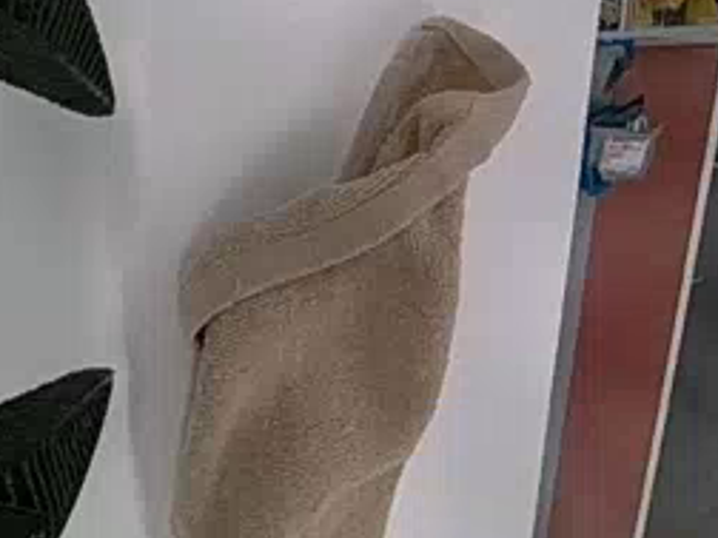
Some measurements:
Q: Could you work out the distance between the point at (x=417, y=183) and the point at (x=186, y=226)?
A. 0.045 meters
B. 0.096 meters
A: B
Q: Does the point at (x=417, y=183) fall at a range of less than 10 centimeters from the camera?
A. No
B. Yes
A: A
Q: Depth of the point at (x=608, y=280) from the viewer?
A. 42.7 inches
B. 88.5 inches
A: B
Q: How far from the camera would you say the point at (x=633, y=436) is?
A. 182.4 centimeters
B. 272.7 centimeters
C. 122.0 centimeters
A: B
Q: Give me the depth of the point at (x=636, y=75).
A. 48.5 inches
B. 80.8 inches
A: B
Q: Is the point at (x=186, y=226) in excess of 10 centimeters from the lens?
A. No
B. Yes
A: B
